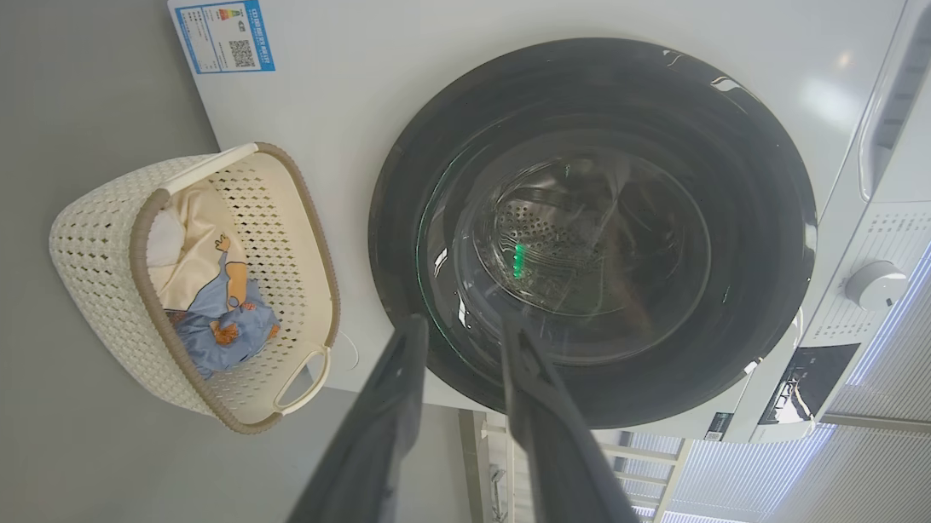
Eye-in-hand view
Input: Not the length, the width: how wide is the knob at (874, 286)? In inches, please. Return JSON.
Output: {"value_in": 1.9}
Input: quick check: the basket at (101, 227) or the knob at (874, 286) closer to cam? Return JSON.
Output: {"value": "basket"}
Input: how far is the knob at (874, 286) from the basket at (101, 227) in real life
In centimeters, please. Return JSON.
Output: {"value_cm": 70.9}
